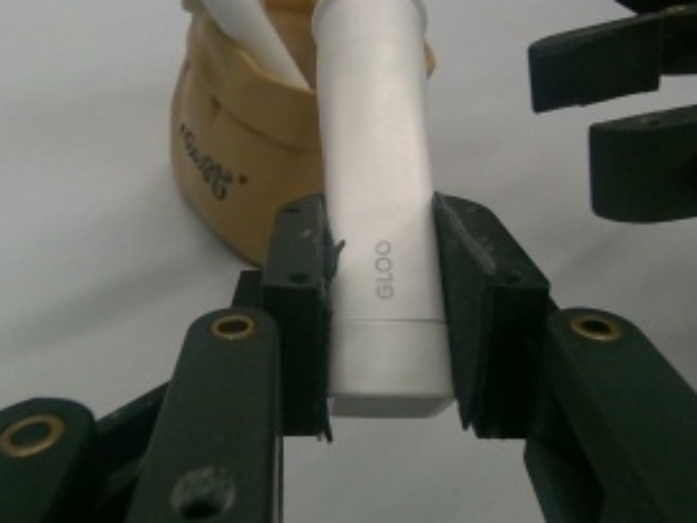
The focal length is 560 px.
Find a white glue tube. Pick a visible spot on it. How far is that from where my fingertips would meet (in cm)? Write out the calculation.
Where the fingertips would meet: at (371, 244), depth: about 11.2 cm
White glue tube: at (391, 381), depth: about 8.0 cm
Ahead = object depth - fingertip depth = 8.0 - 11.2 = -3.2 cm
Right of the fingertips: about 0.0 cm
Down from the fingertips: about 1.9 cm
Distance = sqrt(ahead^2 + right^2 + down^2) = sqrt((-3.2)^2 + 0.0^2 + 1.9^2) = 3.7 cm
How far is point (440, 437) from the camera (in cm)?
17.1
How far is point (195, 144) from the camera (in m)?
0.183
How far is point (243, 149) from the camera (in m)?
0.165
